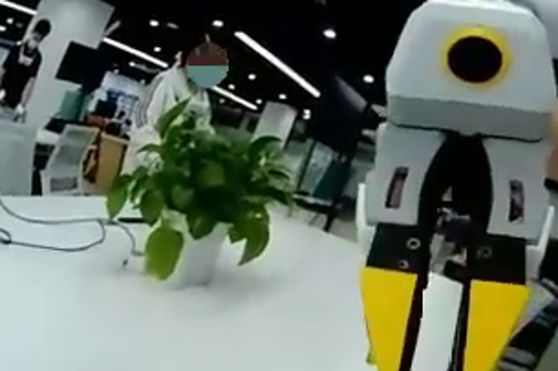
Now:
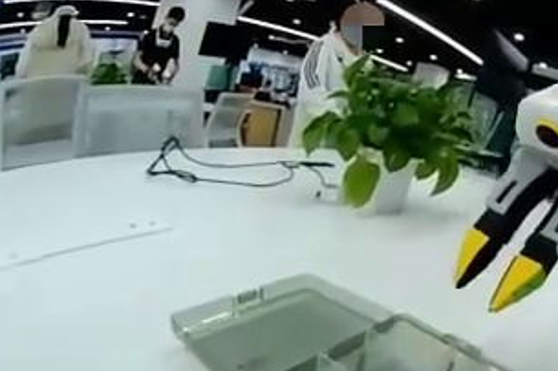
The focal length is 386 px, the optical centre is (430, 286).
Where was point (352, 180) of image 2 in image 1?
[155, 248]
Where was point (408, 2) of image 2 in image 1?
[264, 38]
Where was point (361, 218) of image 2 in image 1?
[167, 291]
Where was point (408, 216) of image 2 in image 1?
[217, 288]
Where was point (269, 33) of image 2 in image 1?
[130, 59]
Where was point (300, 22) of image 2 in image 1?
[160, 50]
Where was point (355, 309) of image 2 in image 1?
out of view
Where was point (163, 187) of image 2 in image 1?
out of view
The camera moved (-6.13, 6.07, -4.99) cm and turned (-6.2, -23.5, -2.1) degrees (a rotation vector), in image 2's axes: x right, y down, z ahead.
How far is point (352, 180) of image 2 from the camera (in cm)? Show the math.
Same point in image 1: (155, 248)
Lens distortion: too large to triangulate
Depth by eye: about 68.1 cm
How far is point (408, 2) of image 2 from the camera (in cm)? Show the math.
Same point in image 1: (264, 38)
Lens distortion: too large to triangulate
Depth by eye: about 406.4 cm
